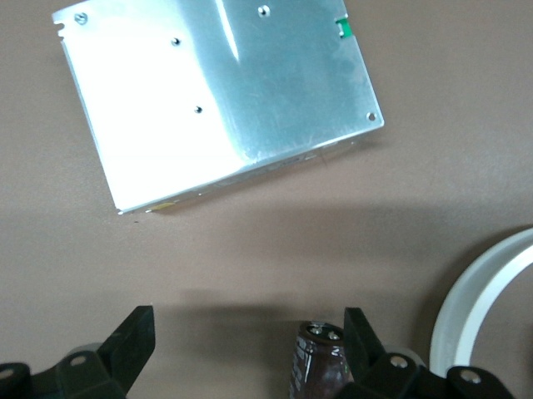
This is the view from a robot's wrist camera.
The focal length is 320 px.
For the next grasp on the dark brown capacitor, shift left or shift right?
right
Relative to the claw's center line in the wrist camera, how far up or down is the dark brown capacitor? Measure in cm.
down: 2.2
